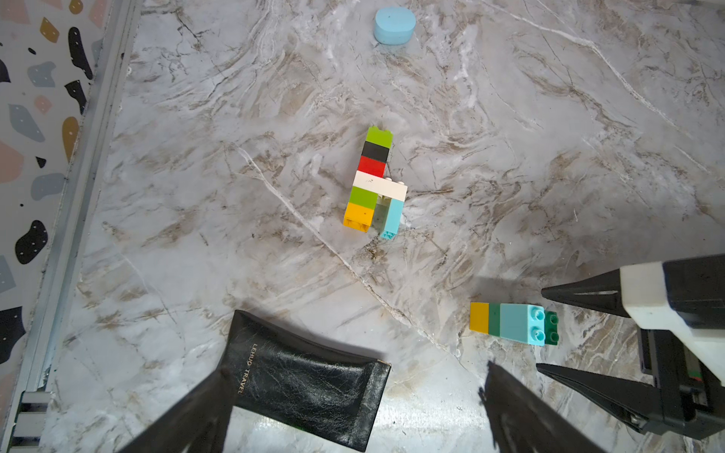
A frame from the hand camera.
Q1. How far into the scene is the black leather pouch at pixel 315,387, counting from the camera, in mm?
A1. I'd say 267mm.

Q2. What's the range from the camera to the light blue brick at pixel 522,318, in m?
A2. Depth: 0.244m.

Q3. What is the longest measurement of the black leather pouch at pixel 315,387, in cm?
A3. My estimate is 17.2cm.

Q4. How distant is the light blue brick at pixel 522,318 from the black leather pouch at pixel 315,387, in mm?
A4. Somewhere around 217mm.

